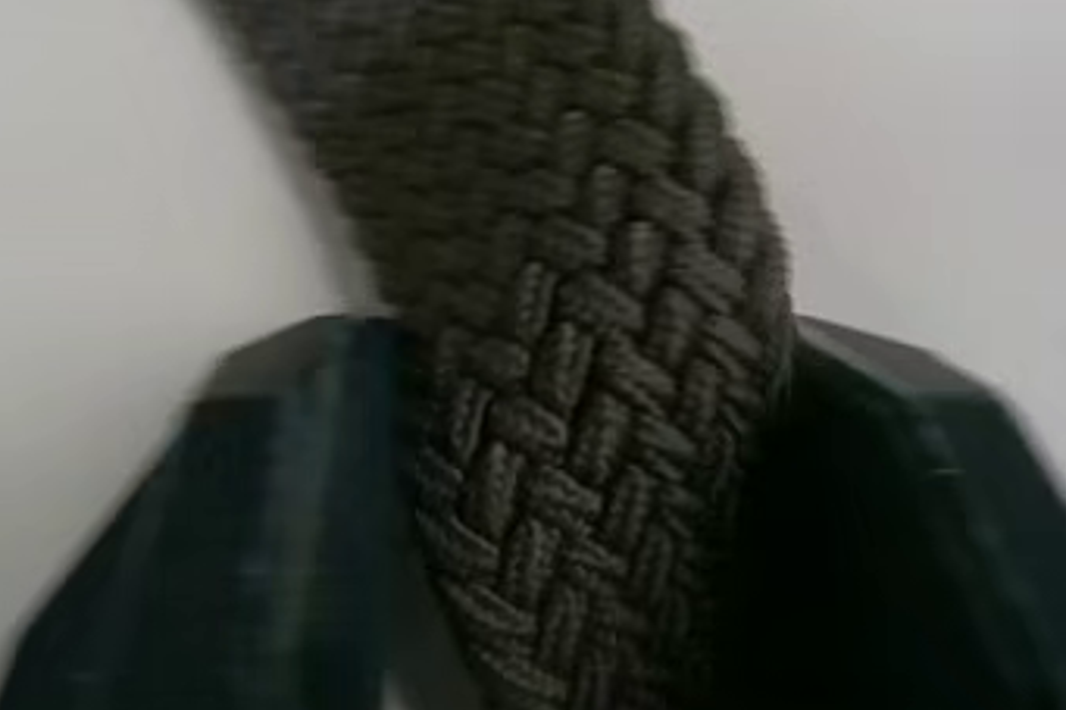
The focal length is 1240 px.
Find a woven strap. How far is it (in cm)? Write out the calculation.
Position in the image: (511, 129)
Edges: (417, 407), (775, 236)
Span in pixels = √((775 − 417)² + (407 − 236)²) = 397 px
Real span ≈ 2.6 cm
Depth = focal length × real span / span in pixels = 1240 × 2.6 / 397 = 8.1 cm
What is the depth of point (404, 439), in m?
0.081
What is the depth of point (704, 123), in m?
0.082
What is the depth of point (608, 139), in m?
0.082
